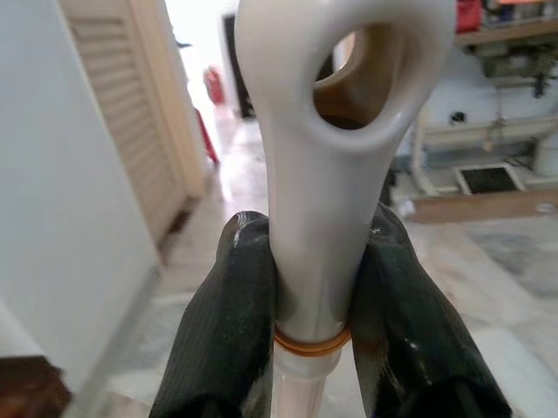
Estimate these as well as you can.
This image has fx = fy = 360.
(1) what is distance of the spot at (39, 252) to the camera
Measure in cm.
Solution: I'd estimate 86.0 cm.
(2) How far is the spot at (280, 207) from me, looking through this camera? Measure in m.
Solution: The depth is 0.067 m.
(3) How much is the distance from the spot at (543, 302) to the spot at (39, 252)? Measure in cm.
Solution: I get 139.1 cm.
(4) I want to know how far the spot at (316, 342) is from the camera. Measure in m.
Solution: The depth is 0.089 m.
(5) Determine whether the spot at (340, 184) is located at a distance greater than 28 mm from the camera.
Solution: yes
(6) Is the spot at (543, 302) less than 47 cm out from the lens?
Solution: no
